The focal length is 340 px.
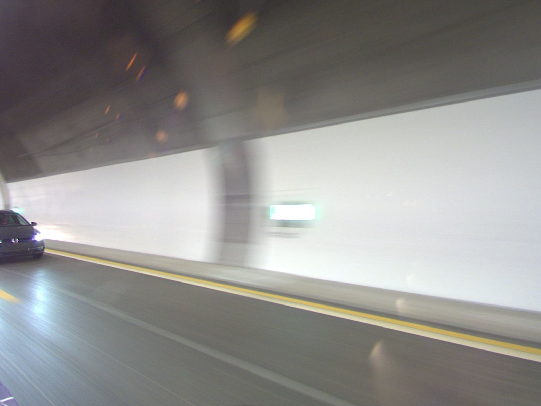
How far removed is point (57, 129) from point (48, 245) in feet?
14.6

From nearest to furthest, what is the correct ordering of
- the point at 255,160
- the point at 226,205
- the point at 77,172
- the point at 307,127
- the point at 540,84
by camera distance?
the point at 540,84
the point at 307,127
the point at 255,160
the point at 226,205
the point at 77,172

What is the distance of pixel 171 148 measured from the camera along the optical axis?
968 centimetres

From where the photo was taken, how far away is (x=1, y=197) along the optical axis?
2115 cm

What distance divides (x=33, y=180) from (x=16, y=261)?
1021 centimetres

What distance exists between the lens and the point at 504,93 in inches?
201

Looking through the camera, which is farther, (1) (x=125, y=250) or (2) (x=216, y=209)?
(1) (x=125, y=250)

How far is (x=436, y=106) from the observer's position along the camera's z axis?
18.5 ft

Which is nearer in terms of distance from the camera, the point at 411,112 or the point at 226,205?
the point at 411,112

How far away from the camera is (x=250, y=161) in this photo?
8106mm

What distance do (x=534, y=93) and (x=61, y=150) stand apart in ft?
49.9

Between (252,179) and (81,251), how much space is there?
640cm

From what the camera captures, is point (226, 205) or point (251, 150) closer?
point (251, 150)

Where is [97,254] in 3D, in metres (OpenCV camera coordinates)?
(-5.31, 1.53, 10.02)

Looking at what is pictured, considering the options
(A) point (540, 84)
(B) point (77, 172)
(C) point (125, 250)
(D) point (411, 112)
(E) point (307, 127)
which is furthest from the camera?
(B) point (77, 172)

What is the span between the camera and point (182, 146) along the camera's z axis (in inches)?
372

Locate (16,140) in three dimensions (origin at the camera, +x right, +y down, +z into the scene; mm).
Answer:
(-12238, -2943, 15428)

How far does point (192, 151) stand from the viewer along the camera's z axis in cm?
925

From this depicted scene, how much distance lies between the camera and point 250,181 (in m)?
8.29

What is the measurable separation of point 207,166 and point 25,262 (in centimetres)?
549

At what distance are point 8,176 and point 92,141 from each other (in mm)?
11479

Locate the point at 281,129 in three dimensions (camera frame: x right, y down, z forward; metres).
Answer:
(0.22, -1.57, 7.42)

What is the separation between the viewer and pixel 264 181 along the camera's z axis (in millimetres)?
7989
